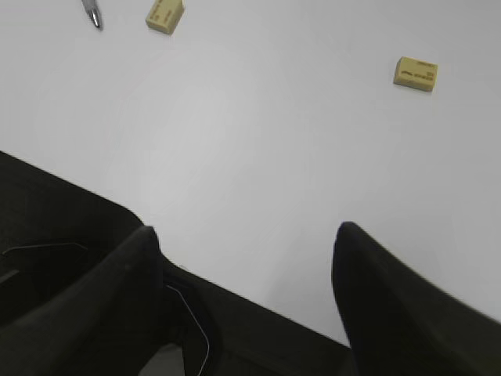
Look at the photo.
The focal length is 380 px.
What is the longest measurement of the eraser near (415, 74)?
32 mm
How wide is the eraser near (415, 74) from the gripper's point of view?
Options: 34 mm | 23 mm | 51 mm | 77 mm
23 mm
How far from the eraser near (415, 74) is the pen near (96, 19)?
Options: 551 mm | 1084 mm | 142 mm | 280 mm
280 mm
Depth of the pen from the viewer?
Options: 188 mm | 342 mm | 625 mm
342 mm
